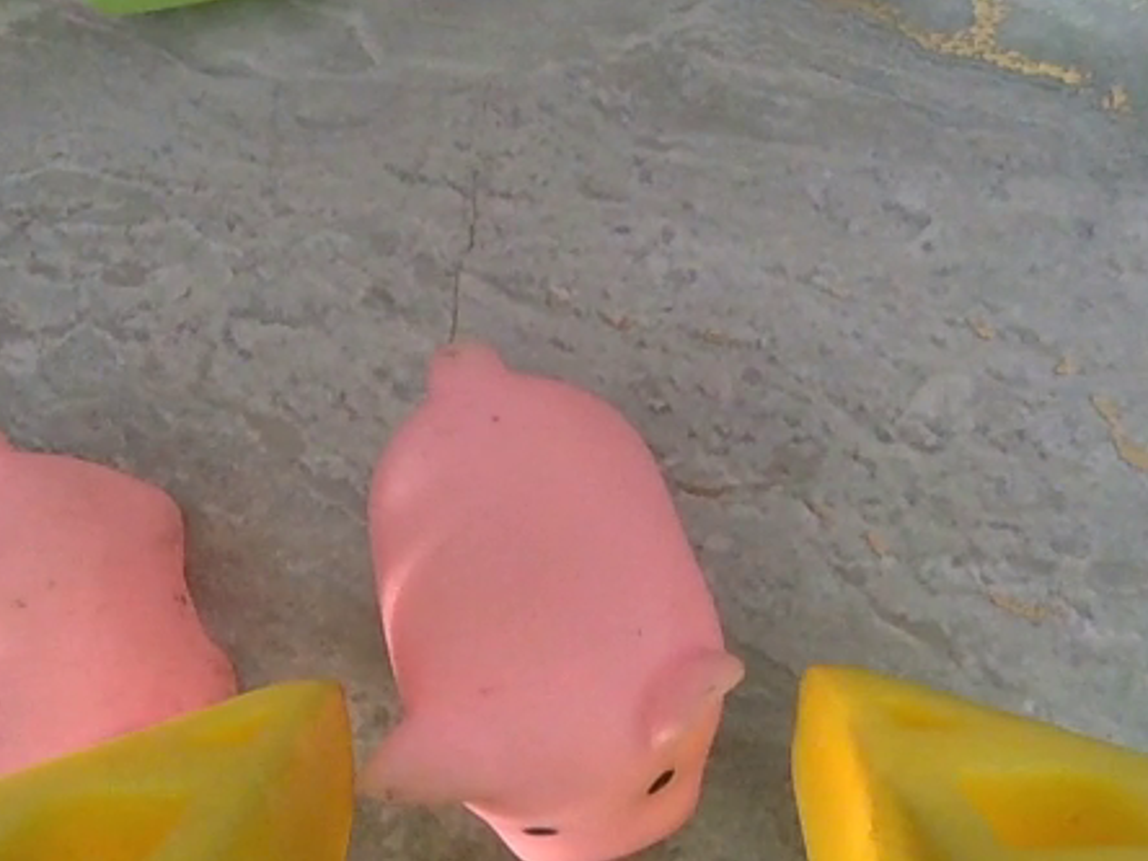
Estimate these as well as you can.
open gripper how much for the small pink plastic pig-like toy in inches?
Something like 1.3 inches.

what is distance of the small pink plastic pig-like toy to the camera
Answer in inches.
Approximately 3.3 inches.

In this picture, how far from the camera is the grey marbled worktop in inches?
4.3 inches, roughly.

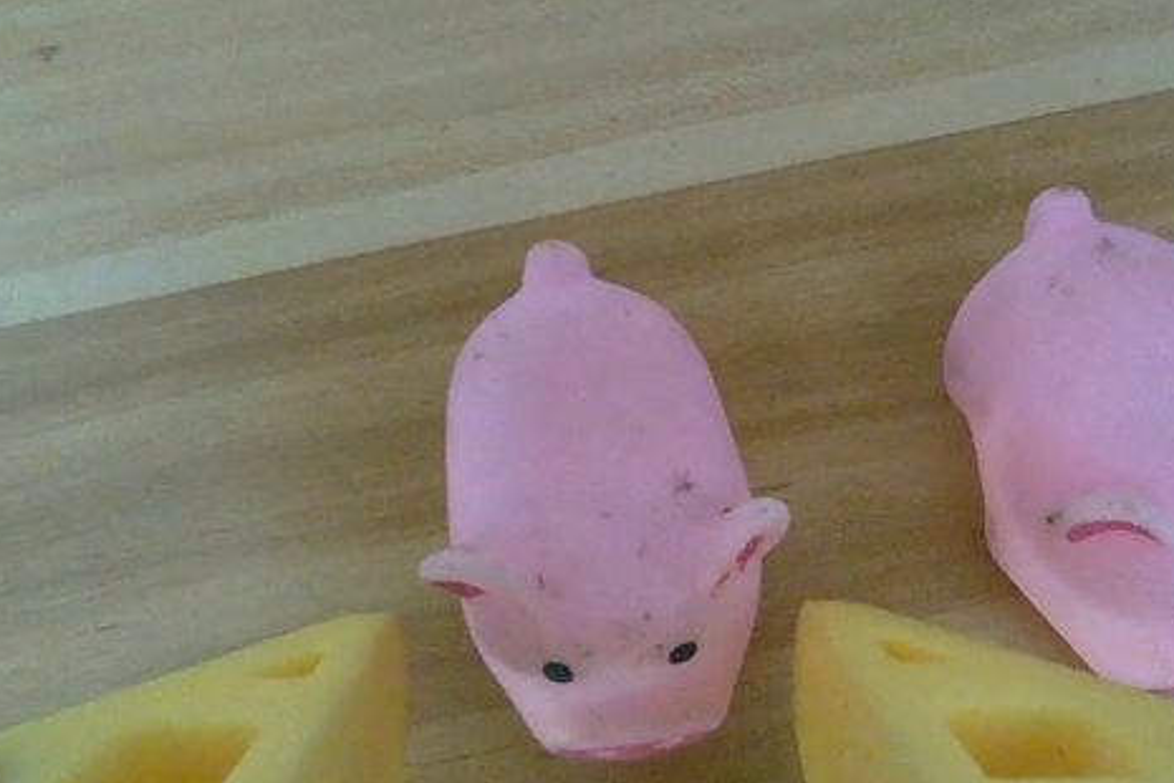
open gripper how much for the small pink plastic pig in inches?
Something like 1.2 inches.

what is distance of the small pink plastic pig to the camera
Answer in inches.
Approximately 3.6 inches.

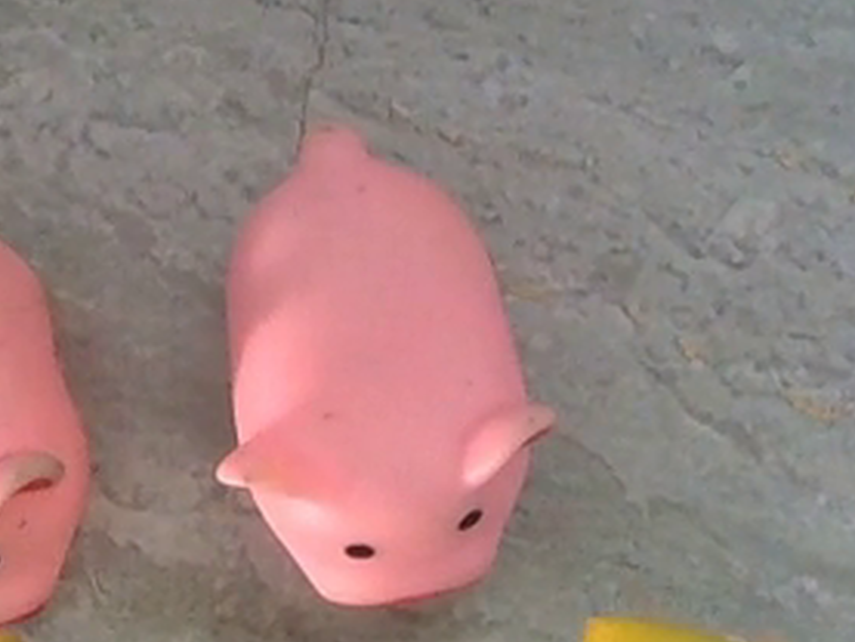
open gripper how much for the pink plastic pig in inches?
Something like 1.2 inches.

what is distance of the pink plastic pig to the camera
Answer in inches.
Approximately 4.7 inches.

